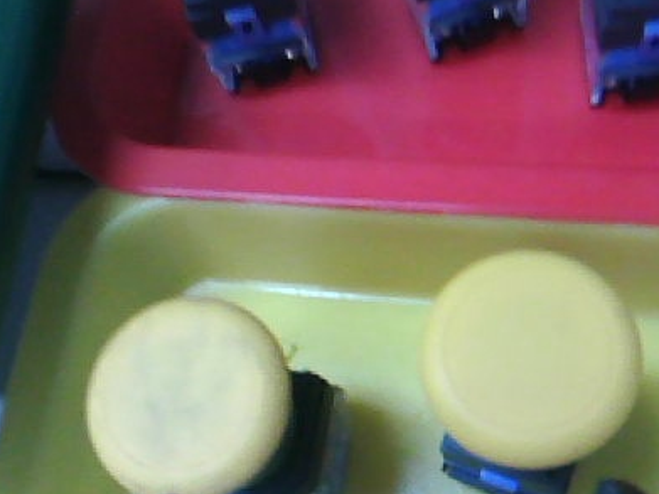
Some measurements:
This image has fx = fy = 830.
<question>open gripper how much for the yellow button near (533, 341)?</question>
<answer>Just about 3.7 centimeters.</answer>
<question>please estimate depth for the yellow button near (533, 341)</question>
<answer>Its depth is about 14.4 centimeters.</answer>
